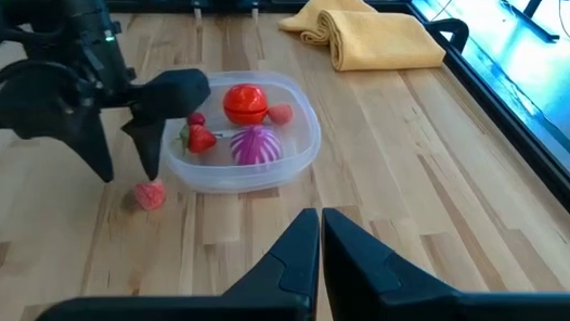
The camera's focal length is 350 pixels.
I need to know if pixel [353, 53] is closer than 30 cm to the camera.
no
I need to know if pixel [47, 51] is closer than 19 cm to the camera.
no
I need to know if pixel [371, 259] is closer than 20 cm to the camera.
yes
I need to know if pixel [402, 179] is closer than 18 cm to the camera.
no
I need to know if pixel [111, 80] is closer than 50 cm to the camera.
yes
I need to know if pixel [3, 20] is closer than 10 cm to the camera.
no
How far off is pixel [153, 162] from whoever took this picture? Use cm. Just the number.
33.8
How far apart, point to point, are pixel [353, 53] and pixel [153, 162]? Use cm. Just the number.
34.9
